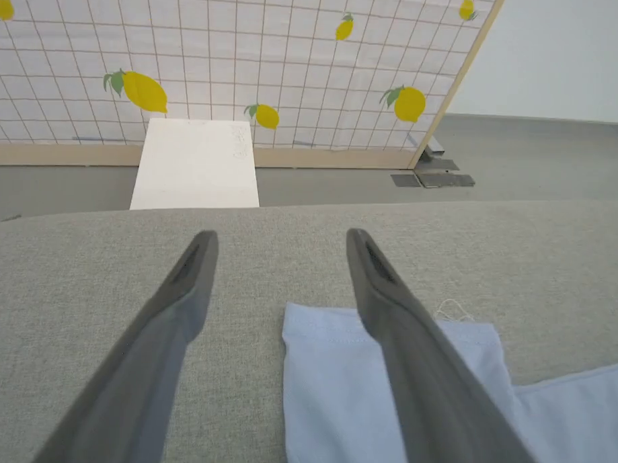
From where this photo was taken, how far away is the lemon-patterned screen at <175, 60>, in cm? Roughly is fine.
Around 56 centimetres.
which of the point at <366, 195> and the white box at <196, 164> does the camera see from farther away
Looks like the point at <366, 195>.
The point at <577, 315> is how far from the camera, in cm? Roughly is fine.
It's about 27 centimetres away.
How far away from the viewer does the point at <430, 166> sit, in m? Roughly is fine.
0.92 metres, roughly.
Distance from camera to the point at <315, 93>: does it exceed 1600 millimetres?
no
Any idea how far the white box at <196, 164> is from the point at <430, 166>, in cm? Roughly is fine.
Looks like 63 centimetres.
